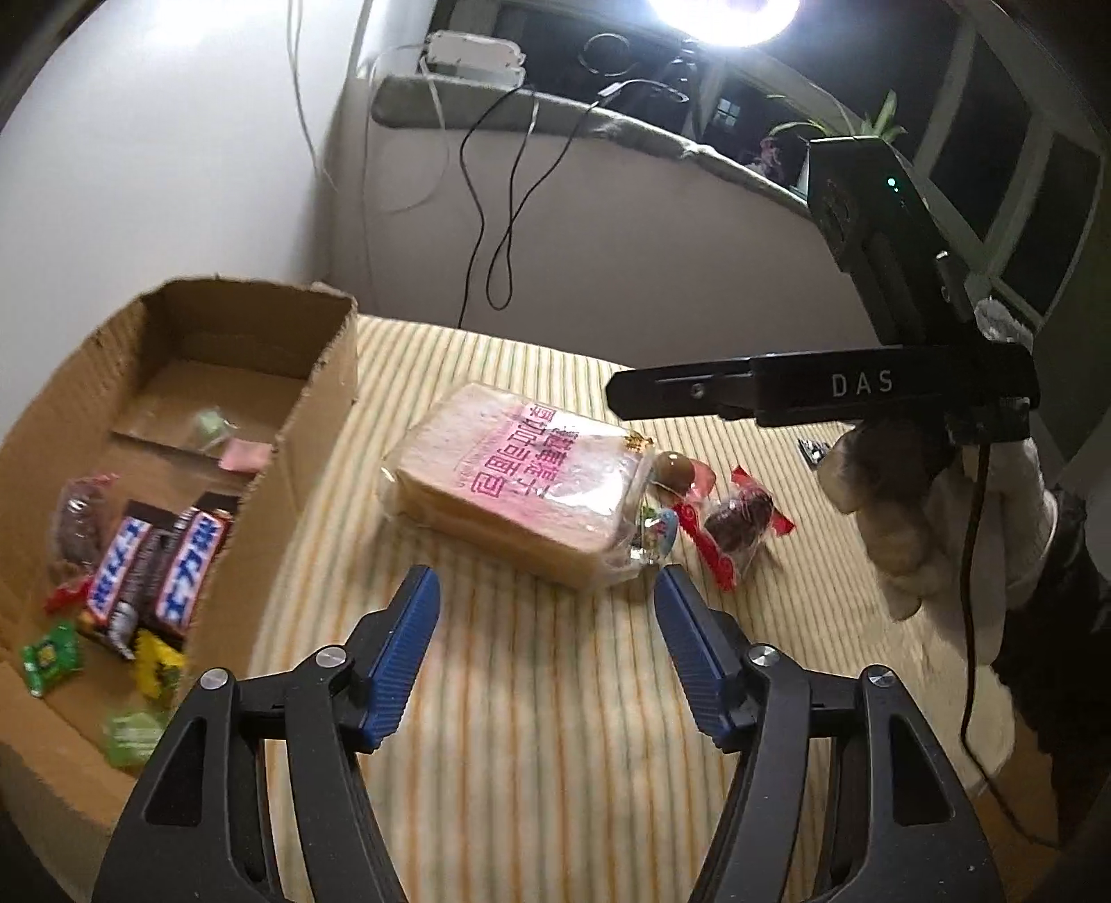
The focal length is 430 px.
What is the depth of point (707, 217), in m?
0.507
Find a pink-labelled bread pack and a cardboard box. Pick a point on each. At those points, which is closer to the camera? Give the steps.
Pink-labelled bread pack: pixel (546, 487), depth ~ 18.7 cm
Cardboard box: pixel (264, 352), depth ~ 21.8 cm
Comparison: 18.7 < 21.8
Closer: pink-labelled bread pack
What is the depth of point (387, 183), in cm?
47.0
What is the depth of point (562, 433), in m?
0.211
